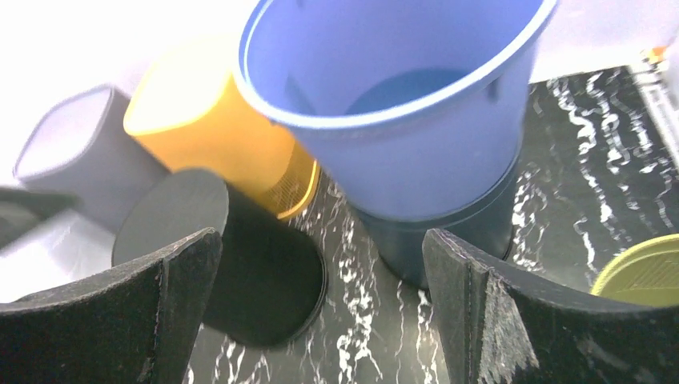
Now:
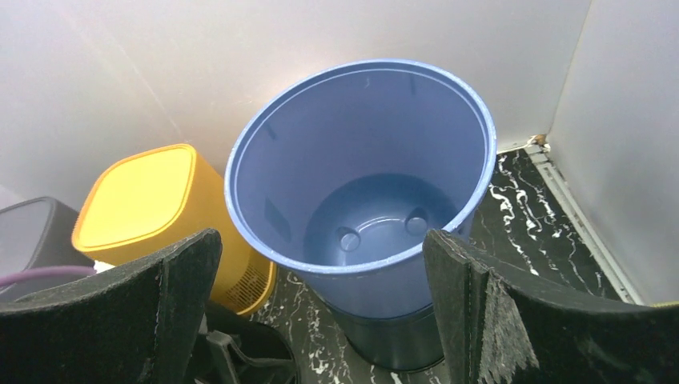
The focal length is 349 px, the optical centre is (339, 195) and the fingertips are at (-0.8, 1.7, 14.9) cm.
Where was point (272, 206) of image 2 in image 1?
[296, 88]
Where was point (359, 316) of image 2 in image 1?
[387, 216]
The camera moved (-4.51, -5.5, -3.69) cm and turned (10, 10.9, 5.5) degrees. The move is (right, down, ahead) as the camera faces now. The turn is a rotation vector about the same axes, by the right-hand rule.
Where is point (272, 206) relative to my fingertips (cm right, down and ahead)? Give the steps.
Same point in image 1: (296, 88)
Lens distortion: small
Corrected for the turn = (296, 88) rotated by (-10, -10.9, -5.5) degrees = (222, 157)
Shift in x = 222 − 272 = -50 px
Pixels from centre = 222 − 339 = -117 px
Depth = (focal length × move right − pixels from centre × move ahead) / shift = (349 × (-4.51) − (-117) × (-3.69)) / (-50) = (-1573.99 − 431.73) / (-50) = -2005.72 / (-50) = 40.1 cm
Right of the camera = (x − centre x) × depth / focal length = (272 − 339) × 40.1 / 349 = -7.7 cm
Down from the camera = (y − centre y) × depth / focal length = (206 − 195) × 40.1 / 349 = 1.3 cm
Offset = (right, down, depth) − fingertips = (-7.7, 1.3, 40.1) − (-0.8, 1.7, 14.9) = (-6.9, -0.4, 25.2) cm
If I closed now, would that point be between the fingertips? no
